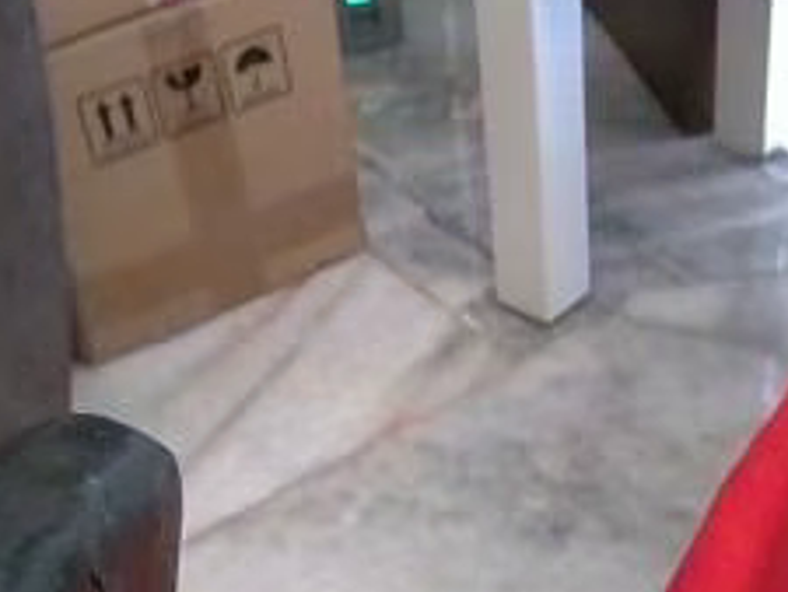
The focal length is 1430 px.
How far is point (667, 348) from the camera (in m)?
0.96
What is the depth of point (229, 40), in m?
0.93
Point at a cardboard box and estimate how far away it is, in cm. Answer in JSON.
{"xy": [208, 155], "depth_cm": 95.8}
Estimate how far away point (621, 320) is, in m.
0.98
